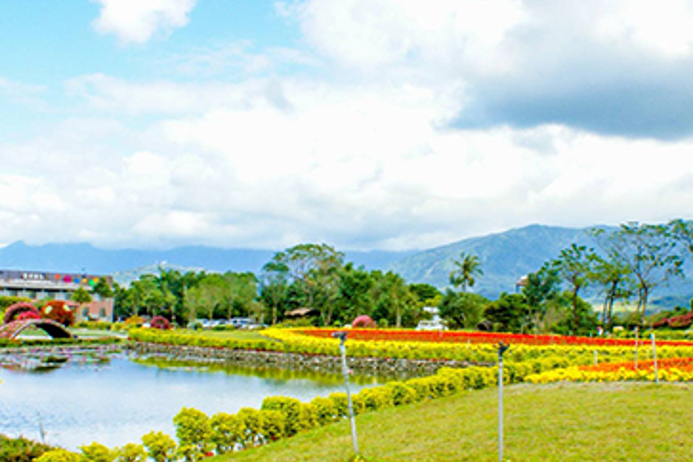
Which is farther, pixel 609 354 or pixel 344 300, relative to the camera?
pixel 344 300

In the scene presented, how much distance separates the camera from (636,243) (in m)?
48.2

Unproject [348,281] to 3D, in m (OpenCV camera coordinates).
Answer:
(0.37, 5.59, 65.10)

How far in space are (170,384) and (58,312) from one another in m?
35.1

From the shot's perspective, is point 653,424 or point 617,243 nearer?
point 653,424

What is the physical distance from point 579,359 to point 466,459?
1280 centimetres

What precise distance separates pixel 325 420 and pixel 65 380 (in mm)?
19228

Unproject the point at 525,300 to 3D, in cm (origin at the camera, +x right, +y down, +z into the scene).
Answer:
(1589, 621, 5148)

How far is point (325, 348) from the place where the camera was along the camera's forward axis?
3526 centimetres

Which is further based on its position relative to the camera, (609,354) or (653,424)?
(609,354)

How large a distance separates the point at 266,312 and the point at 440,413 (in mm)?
62543

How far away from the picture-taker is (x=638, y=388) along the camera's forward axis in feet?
41.8

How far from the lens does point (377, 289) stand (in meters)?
67.3

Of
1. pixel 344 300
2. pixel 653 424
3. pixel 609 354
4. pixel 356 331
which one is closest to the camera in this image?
pixel 653 424

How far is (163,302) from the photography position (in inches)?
3108

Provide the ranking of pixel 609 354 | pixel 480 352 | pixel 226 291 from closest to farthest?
pixel 609 354 → pixel 480 352 → pixel 226 291

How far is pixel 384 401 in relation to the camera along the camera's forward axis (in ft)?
44.5

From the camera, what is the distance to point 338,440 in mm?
10238

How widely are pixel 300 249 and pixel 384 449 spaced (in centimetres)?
5798

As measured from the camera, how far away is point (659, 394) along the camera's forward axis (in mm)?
11828

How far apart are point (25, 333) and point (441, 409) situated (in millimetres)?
44485

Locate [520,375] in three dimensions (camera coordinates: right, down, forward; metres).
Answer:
(5.09, 4.24, 16.91)

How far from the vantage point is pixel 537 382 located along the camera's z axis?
1554 centimetres
